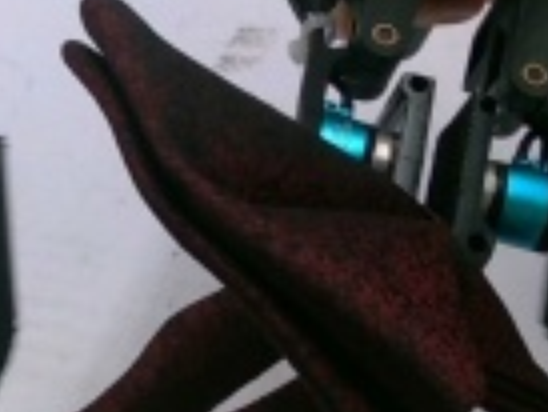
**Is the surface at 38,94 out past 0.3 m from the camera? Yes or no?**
Yes.

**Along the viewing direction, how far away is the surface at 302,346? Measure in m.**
I'd estimate 0.125 m.

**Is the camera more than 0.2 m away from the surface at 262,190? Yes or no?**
No.

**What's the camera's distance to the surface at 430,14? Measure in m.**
I'd say 0.240 m.

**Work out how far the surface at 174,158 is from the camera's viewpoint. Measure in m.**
It's 0.118 m away.

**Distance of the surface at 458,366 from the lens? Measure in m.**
The camera is 0.130 m from the surface at 458,366.

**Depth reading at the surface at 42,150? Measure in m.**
0.383 m, roughly.

